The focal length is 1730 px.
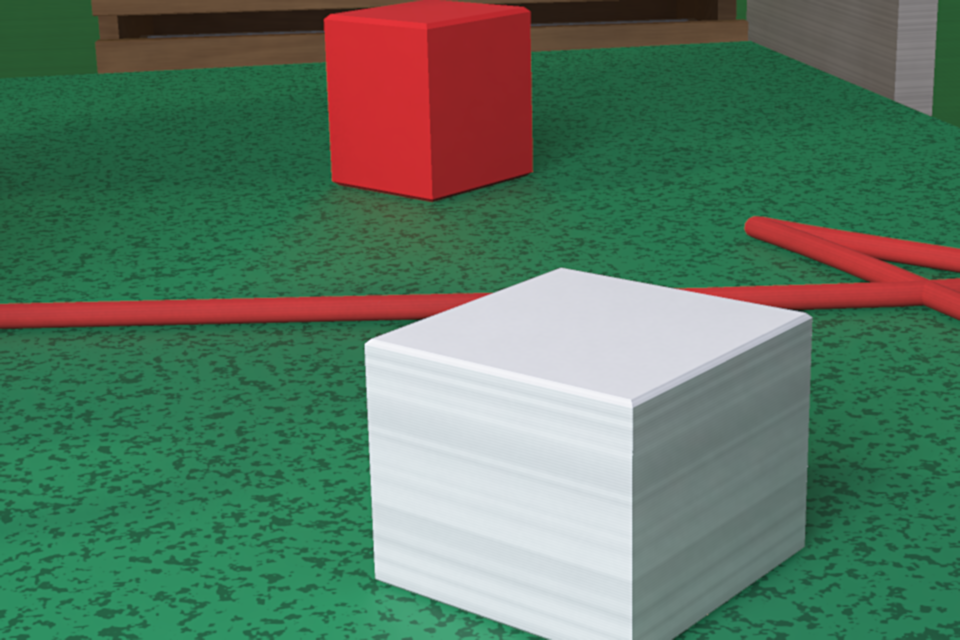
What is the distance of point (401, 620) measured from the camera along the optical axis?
0.225 meters

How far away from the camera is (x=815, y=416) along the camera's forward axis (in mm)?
293

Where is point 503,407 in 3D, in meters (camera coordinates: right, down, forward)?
(0.003, 0.011, 0.213)

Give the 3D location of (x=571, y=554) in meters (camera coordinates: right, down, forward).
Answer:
(0.011, 0.029, 0.212)

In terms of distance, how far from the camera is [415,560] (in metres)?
0.229

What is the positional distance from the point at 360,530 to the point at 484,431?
0.044 m

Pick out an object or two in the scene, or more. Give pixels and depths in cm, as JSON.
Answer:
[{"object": "block", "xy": [589, 454], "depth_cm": 20.6}]

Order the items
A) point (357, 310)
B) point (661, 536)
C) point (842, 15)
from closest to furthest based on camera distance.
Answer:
point (661, 536) < point (357, 310) < point (842, 15)

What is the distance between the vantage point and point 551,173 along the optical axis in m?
0.480

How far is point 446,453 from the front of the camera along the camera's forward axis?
22.1cm

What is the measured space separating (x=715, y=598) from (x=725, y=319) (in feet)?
0.120

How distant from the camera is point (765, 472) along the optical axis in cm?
22.9

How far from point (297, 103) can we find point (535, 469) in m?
0.401

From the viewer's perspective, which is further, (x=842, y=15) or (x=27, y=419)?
(x=842, y=15)

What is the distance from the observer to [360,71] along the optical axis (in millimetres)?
454

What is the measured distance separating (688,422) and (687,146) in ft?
1.013

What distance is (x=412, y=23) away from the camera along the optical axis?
0.439m

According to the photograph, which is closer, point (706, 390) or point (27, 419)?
point (706, 390)
